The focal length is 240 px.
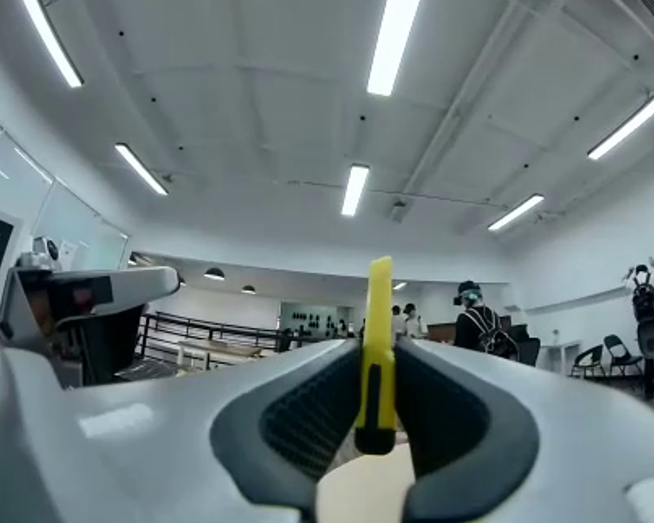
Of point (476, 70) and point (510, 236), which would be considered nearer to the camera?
point (476, 70)

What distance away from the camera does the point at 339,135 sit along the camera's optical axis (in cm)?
325.8

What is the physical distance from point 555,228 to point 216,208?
7.04 meters

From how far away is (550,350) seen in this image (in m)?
3.72

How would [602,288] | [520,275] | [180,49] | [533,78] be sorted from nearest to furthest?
[533,78] → [180,49] → [602,288] → [520,275]

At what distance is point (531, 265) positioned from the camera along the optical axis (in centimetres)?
429.8

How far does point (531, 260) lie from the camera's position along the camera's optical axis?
4285 mm

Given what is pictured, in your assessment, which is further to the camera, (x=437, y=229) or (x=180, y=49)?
(x=437, y=229)

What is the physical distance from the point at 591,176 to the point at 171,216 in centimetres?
809.1

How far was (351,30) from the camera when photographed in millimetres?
1772

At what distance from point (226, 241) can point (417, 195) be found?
3735 millimetres

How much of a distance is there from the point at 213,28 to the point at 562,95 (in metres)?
4.13

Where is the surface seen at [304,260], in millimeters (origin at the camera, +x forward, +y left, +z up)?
(4839, 443, 11)

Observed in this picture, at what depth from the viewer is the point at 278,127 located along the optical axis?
3.28 metres

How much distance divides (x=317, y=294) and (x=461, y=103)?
5.98m

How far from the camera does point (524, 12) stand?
1003mm

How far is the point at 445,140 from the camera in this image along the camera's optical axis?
2.79 meters

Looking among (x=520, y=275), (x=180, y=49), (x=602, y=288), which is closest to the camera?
(x=180, y=49)

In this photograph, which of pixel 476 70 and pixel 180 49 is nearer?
pixel 476 70

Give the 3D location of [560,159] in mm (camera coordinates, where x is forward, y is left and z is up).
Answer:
(2470, -3578, 1462)

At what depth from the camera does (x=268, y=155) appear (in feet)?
12.79

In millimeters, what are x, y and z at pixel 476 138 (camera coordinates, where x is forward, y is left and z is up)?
(2632, -2005, 1645)

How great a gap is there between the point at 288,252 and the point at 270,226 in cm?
64.5
